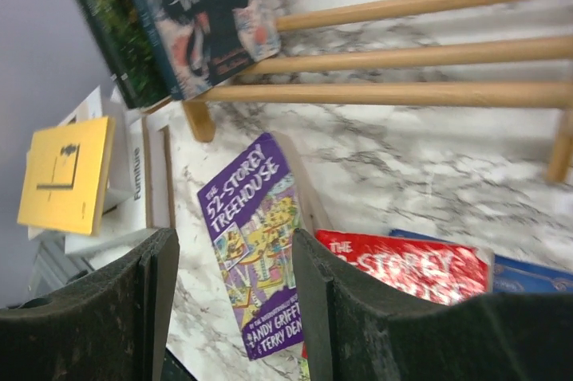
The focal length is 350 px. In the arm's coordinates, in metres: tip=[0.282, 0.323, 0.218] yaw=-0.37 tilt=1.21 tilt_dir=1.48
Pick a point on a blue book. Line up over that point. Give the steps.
Blue book: pixel (519, 276)
Spot straight below the gripper: (374, 257)
Gap right in the picture ≈ 0.101 m
Gap up in the picture ≈ -0.019 m
Picture right, in the arm's axes = (cos(yaw), sin(yaw)) = (cos(-0.37), sin(-0.37)) = (0.932, -0.362)
Picture up, in the arm's axes = (-sin(yaw), cos(yaw)) = (0.362, 0.932)
Move = gap right × picture right + gap up × picture up = 0.101 × (0.932, -0.362) + (-0.019) × (0.362, 0.932) = (0.087, -0.054) m
New position = tip + move = (0.282, 0.323) + (0.087, -0.054) = (0.369, 0.269) m
Distance to move = √(0.087² + (-0.054)²) = 0.102 m
Lined up before the move (within 0.02 m)? 0.102 ≥ 0.02, so no
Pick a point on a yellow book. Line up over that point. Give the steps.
Yellow book: pixel (69, 154)
Spot straight below the gripper: (374, 257)
Gap right in the picture ≈ -0.362 m
Gap up in the picture ≈ 0.147 m
Picture right, in the arm's axes = (cos(yaw), sin(yaw)) = (cos(-0.37), sin(-0.37)) = (0.932, -0.362)
Picture up, in the arm's axes = (-sin(yaw), cos(yaw)) = (0.362, 0.932)
Move = gap right × picture right + gap up × picture up = -0.362 × (0.932, -0.362) + 0.147 × (0.362, 0.932) = (-0.284, 0.268) m
New position = tip + move = (0.282, 0.323) + (-0.284, 0.268) = (-0.002, 0.591) m
Distance to move = √((-0.284)² + 0.268²) = 0.390 m
Lined up before the move (within 0.02 m)? 0.390 ≥ 0.02, so no
